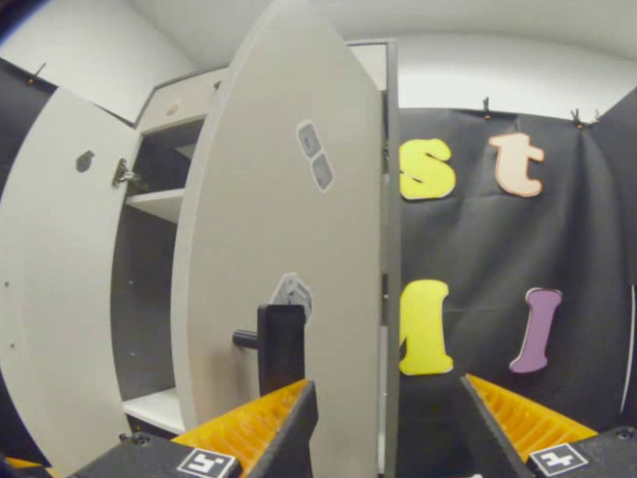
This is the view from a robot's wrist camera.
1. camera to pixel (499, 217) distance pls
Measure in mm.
The camera is 756 mm from pixel (499, 217).
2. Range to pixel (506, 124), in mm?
It's roughly 854 mm from the lens.
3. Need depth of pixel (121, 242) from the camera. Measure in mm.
518 mm, roughly.
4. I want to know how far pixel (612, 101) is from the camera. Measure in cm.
87.0 cm.
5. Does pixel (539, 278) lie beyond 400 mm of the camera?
Yes.
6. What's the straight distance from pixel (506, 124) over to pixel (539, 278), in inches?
It comes to 23.9 in.
